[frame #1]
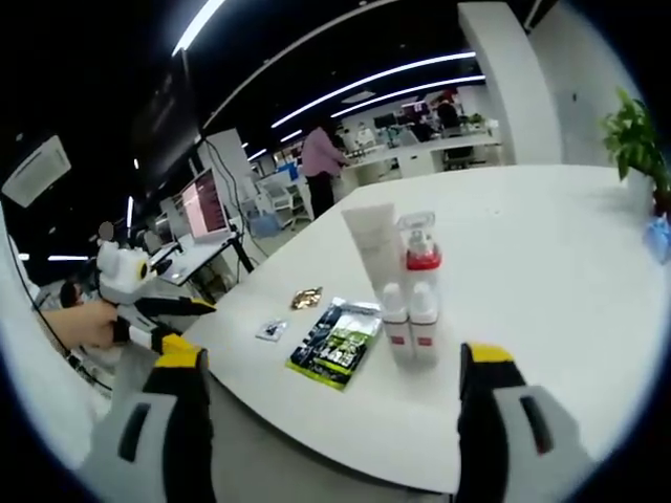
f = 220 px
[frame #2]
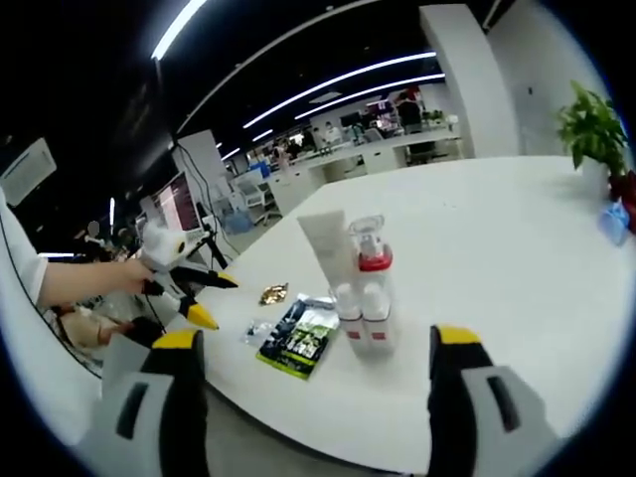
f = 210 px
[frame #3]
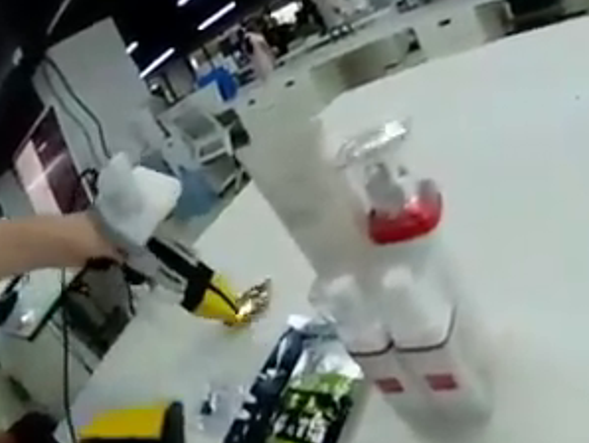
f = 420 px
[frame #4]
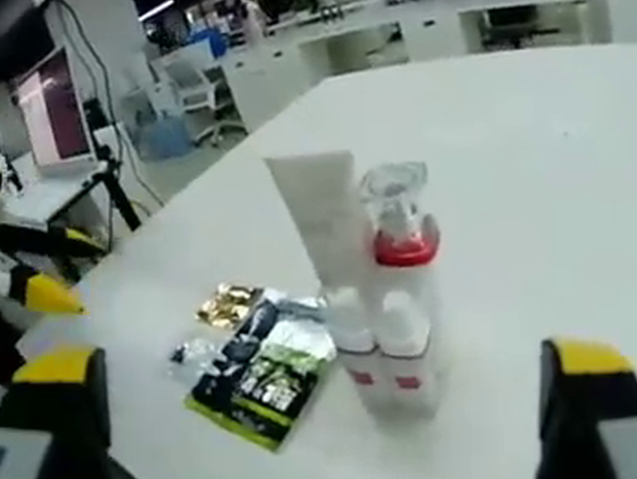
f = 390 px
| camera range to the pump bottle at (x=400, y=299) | 0.203 meters. |
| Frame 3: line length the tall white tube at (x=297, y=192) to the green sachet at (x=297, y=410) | 0.178 meters. |
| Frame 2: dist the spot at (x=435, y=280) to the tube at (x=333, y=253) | 0.206 meters. |
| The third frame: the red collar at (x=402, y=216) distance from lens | 0.198 meters. |
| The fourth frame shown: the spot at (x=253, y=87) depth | 2.851 meters. |
